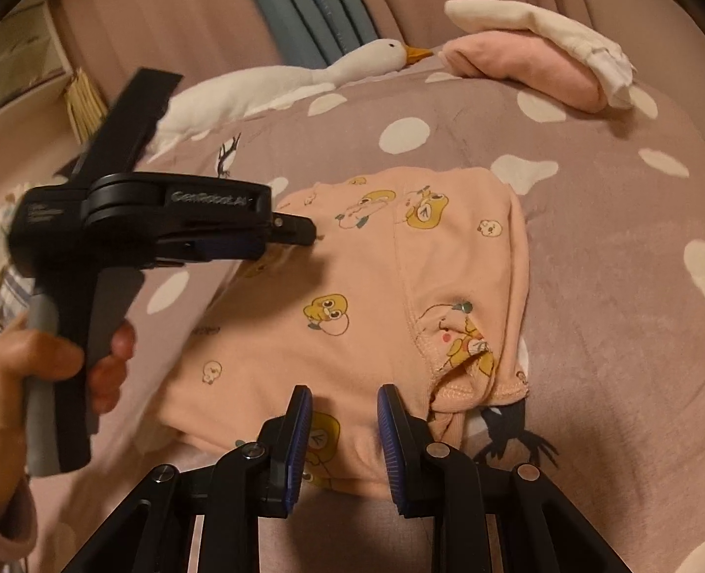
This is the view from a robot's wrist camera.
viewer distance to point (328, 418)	11 cm
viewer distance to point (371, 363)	12 cm
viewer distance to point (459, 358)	10 cm
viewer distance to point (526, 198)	19 cm
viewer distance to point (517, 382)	10 cm
